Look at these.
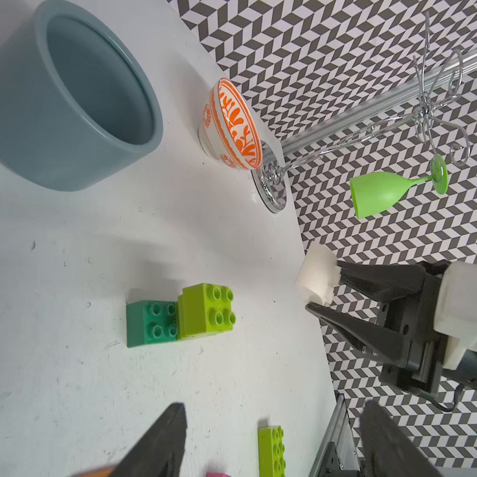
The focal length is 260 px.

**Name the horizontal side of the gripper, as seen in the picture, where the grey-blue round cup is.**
Left

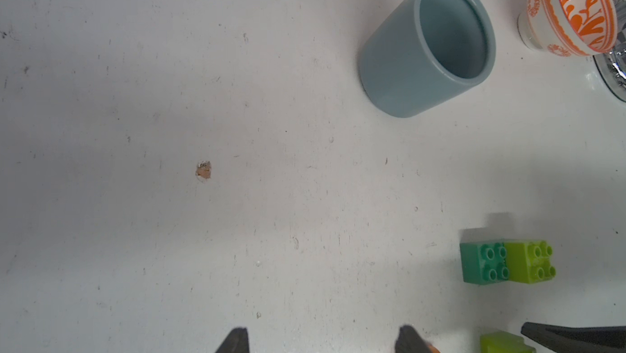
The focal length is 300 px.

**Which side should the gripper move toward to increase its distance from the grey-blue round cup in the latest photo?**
Left

